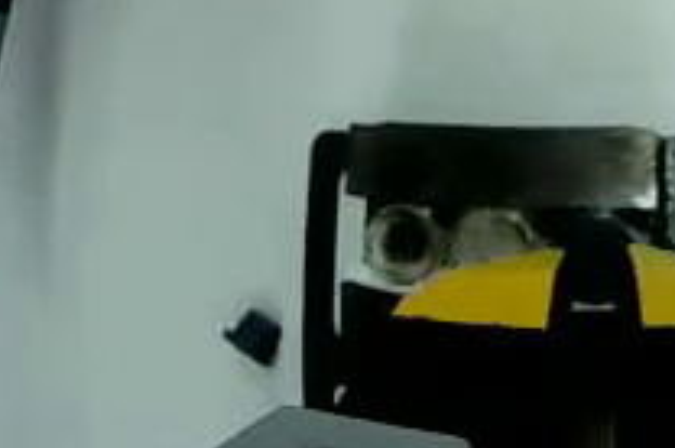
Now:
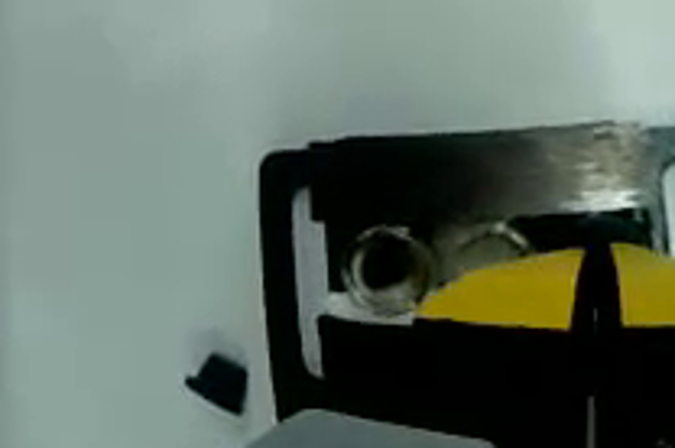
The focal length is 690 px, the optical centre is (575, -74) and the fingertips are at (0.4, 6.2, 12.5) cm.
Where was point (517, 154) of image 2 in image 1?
[541, 150]
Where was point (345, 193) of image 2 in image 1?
[378, 173]
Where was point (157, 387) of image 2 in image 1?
[195, 337]
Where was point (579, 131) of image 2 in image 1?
[602, 133]
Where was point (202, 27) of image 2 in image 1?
[280, 7]
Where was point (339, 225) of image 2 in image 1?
[375, 202]
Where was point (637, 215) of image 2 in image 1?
[653, 216]
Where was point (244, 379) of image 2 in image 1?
[278, 336]
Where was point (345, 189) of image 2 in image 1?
[379, 170]
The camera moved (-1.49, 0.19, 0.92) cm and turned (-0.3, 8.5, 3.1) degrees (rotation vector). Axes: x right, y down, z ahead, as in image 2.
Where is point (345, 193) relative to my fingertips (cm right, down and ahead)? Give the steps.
Same point in image 1: (378, 173)
Lens distortion: too large to triangulate
Depth by eye ~ 14.1 cm
Right of the camera ~ -5.2 cm
Down from the camera ~ 6.0 cm
From the fingertips = (right, down, depth) - fingertips = (-5.2, 6.0, 14.1) - (0.4, 6.2, 12.5) = (-5.6, -0.2, 1.6) cm
If I closed now, would that point be between the fingertips? no
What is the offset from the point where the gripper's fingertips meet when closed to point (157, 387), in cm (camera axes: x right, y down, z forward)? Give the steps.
Same point in image 1: (195, 337)
Lens distortion: too large to triangulate
Depth by eye ~ 14.8 cm
Right of the camera ~ -13.0 cm
Down from the camera ~ 14.3 cm
From the fingertips = (right, down, depth) - fingertips = (-13.0, 14.3, 14.8) - (0.4, 6.2, 12.5) = (-13.4, 8.1, 2.3) cm
If I closed now, would that point be between the fingertips? no
